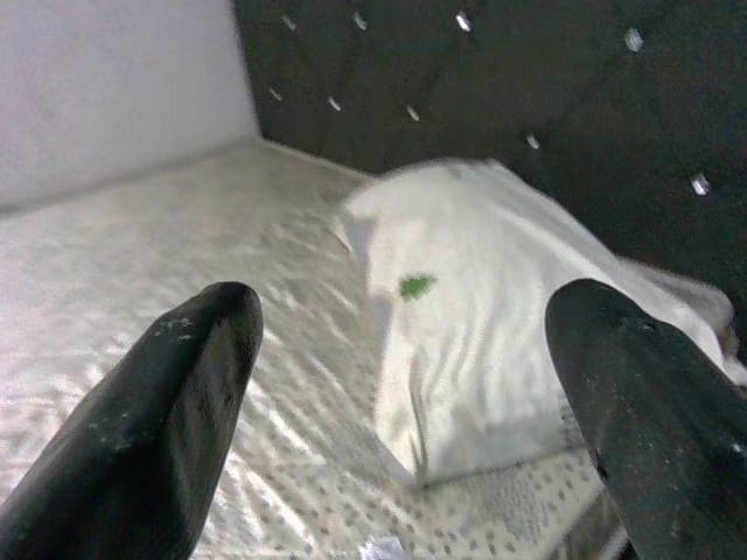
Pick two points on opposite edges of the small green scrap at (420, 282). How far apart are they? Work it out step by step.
Real size ≈ 4.4 cm
Opposite edges: (400, 293), (433, 276)
Size in the image = √((433 - 400)² + (293 - 276)²) = 37 px
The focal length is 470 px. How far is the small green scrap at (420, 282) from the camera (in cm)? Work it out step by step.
Distance = focal length · real size / size in the image = 470 · 4.4 / 37 = 55.9 cm
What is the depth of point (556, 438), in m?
0.479
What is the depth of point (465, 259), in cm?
56.5
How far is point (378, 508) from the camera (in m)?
0.475
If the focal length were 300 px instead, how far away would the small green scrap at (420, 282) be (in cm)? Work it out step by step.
Distance = focal length · real size / size in the image = 300 · 4.4 / 37 = 35.7 cm
